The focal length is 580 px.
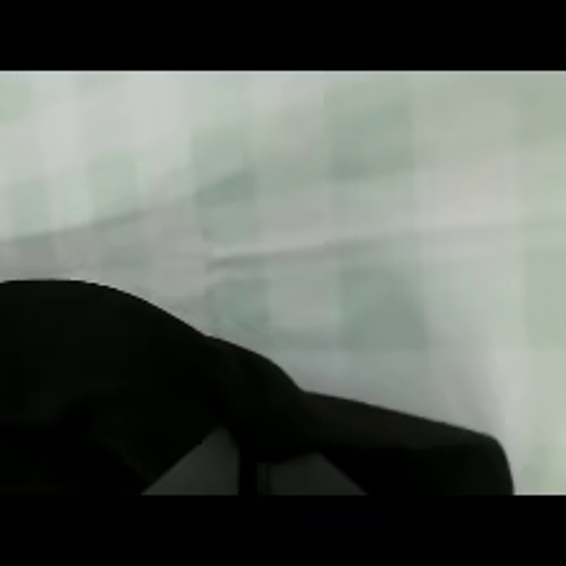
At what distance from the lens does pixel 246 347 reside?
0.300 meters

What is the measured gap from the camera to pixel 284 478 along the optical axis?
141 mm

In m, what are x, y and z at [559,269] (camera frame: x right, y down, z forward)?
(0.120, -0.017, 0.222)

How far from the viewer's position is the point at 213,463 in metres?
0.148

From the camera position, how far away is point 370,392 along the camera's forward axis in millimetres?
270

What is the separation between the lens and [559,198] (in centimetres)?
21.7

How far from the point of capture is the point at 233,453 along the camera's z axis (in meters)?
0.157

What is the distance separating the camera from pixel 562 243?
220 millimetres

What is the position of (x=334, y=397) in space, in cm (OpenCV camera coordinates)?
(4.2, 4.0, 27.6)

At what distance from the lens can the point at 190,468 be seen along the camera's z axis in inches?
5.67

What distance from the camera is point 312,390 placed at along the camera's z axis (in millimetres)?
285

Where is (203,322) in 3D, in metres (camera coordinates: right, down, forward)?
(-0.023, 0.004, 0.316)
